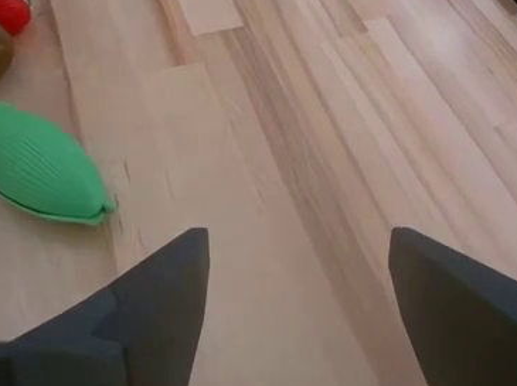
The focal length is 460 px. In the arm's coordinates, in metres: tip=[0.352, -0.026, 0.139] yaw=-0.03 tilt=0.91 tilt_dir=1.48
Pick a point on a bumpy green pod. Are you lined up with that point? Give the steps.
Bumpy green pod: at (31, 161)
Spot straight below the gripper: (255, 351)
Offset right in the picture ≈ -0.122 m
Offset up in the picture ≈ 0.083 m
Picture right, in the arm's axes = (cos(yaw), sin(yaw)) = (cos(-0.03), sin(-0.03)) = (1.000, -0.030)
Picture up, in the arm's axes = (-sin(yaw), cos(yaw)) = (0.030, 1.000)
Move = offset right × picture right + offset up × picture up = -0.122 × (1.000, -0.030) + 0.083 × (0.030, 1.000) = (-0.120, 0.087) m
Target = tip + move = (0.352, -0.026) + (-0.120, 0.087) = (0.232, 0.061) m
Length of the move = √((-0.120)² + 0.087²) = 0.148 m
Lined up (within 0.02 m)? 0.148 ≥ 0.02, so no
